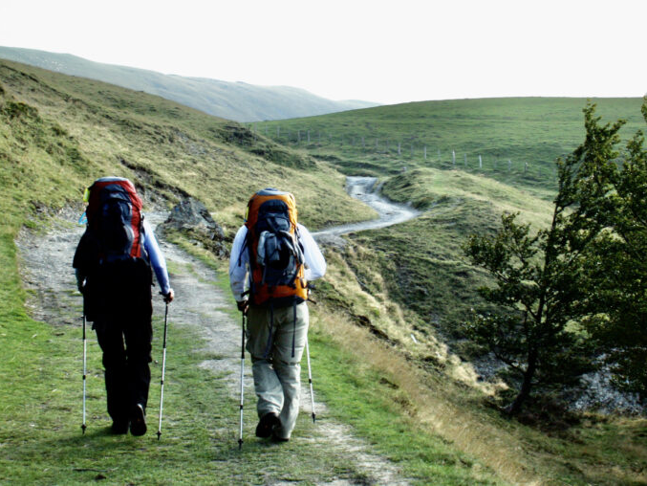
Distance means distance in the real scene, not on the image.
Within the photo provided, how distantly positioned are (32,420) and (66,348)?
163 inches

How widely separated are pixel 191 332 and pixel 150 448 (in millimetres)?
7044

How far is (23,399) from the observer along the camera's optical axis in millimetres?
8651

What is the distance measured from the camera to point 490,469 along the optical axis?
767cm

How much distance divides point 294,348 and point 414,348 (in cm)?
2048

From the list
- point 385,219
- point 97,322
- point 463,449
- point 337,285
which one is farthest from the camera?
point 385,219

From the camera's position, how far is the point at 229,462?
6515 mm

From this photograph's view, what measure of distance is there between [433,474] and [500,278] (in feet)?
61.8

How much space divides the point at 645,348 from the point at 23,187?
2949 cm

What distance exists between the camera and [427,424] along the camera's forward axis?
9.25 metres

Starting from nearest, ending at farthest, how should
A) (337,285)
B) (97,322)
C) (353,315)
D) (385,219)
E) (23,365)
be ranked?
(97,322) → (23,365) → (353,315) → (337,285) → (385,219)

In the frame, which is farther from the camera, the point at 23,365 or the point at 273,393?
the point at 23,365

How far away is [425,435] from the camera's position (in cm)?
840

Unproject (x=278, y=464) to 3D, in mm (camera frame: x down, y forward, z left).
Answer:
(2648, 6508, 523)

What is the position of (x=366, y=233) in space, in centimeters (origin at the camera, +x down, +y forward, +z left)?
(-77, 4521, -370)

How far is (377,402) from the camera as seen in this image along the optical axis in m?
9.84

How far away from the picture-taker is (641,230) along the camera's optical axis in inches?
718

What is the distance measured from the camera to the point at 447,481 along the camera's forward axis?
6.65 meters

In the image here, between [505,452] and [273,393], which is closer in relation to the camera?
[273,393]

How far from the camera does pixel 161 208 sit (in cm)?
4208

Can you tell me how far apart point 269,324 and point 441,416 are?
575cm

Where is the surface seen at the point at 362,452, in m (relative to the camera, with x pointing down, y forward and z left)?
(2.85, 7.29, -0.54)
